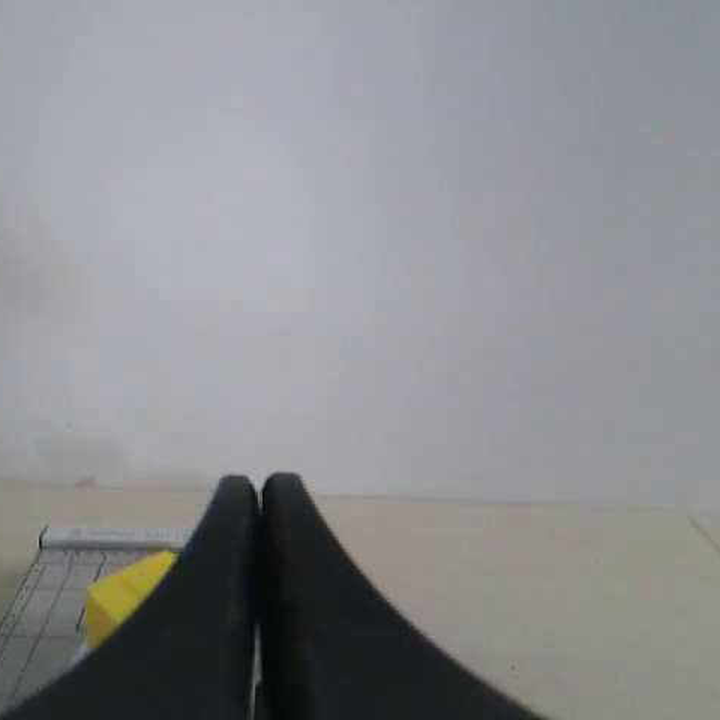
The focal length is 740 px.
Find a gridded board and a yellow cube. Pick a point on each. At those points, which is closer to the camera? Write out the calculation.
Gridded board: pixel (38, 638), depth ≈ 50.8 cm
Yellow cube: pixel (114, 596), depth ≈ 45.6 cm
Compare the depths: 45.6 < 50.8
Closer to the camera: yellow cube
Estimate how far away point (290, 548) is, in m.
0.092
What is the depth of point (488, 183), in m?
0.648
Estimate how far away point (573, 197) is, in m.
0.647
